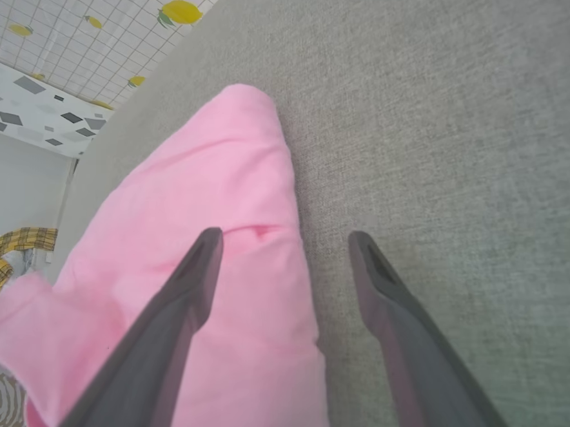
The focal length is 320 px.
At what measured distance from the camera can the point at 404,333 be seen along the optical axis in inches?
2.77

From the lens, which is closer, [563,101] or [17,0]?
[563,101]

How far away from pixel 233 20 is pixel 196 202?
0.192 m

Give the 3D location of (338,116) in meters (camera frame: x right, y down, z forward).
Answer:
(0.026, -0.046, 0.151)

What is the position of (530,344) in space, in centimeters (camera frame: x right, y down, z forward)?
(6.8, 3.6, 8.8)

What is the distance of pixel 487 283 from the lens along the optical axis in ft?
0.321

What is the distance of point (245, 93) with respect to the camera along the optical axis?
0.156 m

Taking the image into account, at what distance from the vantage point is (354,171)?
0.138 m

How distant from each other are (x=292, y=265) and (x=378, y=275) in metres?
0.045

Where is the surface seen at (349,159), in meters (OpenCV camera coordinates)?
(0.029, -0.024, 0.141)

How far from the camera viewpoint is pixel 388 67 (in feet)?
0.454

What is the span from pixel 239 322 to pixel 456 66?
12.4 cm

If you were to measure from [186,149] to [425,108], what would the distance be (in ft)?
0.361

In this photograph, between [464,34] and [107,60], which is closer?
[464,34]

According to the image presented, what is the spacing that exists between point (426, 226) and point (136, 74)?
3.786 ft

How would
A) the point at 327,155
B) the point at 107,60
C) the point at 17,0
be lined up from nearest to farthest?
the point at 327,155
the point at 17,0
the point at 107,60

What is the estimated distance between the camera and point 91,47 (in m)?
0.913

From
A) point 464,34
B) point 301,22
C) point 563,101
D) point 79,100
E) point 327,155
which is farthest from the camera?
point 79,100

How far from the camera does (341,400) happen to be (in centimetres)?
12.2

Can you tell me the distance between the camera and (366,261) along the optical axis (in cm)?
8.9

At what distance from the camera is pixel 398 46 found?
138mm

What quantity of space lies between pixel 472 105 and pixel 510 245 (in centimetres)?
4.9

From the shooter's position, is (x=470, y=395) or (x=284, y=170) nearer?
(x=470, y=395)
